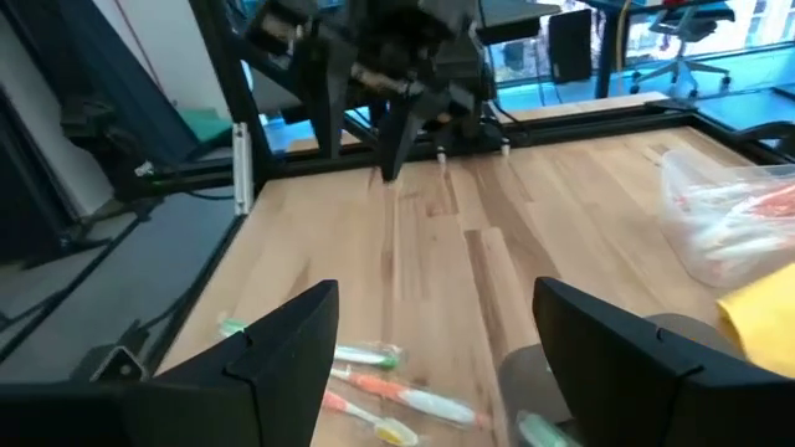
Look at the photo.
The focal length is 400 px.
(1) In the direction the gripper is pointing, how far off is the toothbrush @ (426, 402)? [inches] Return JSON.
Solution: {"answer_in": 5.8}
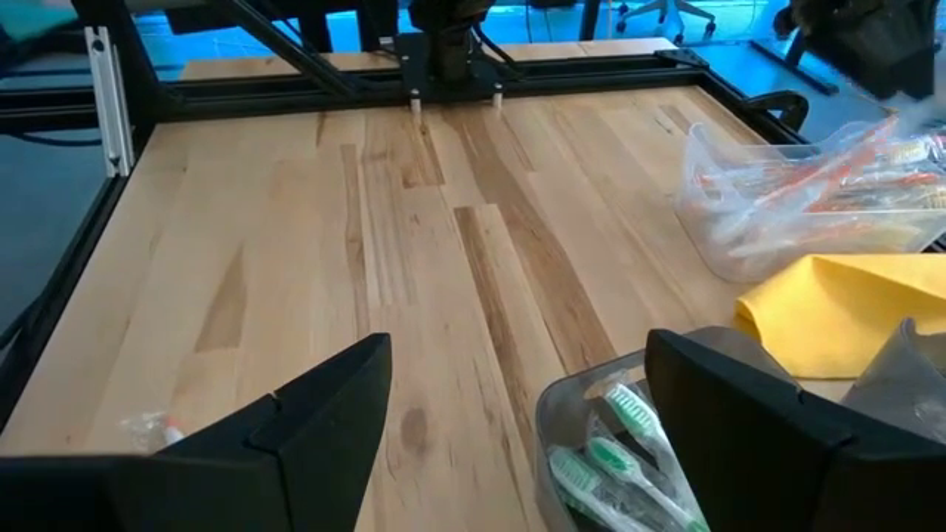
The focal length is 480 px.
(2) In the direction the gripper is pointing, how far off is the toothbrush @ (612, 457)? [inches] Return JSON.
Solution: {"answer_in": 4.0}
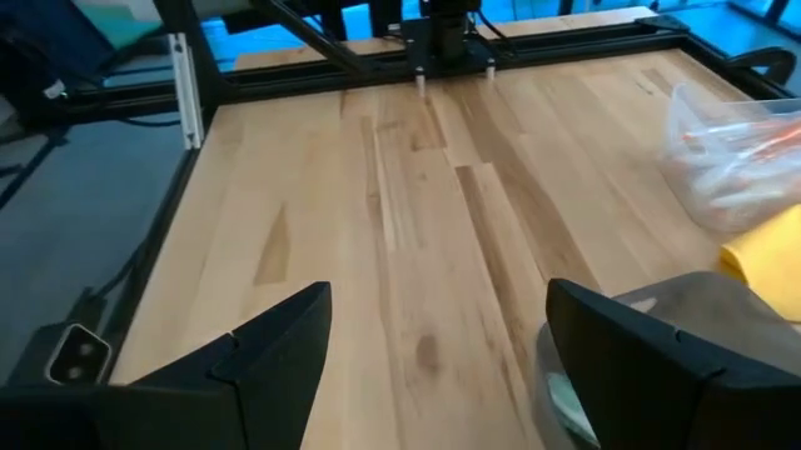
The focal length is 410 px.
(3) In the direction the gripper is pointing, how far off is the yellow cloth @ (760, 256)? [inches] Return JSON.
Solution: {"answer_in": 7.4}
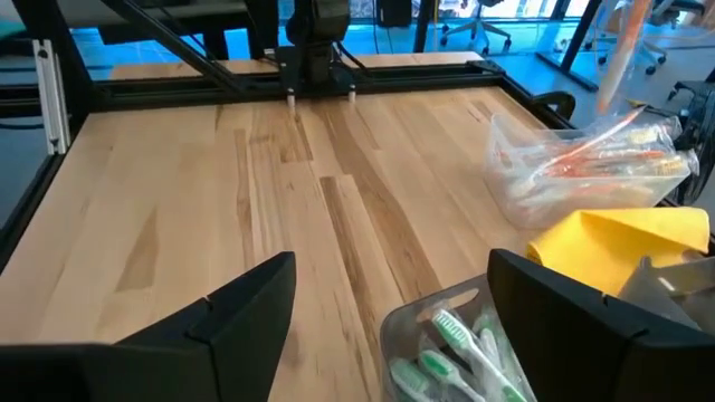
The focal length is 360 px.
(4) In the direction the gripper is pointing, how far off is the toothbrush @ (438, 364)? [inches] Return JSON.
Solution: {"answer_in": 3.9}
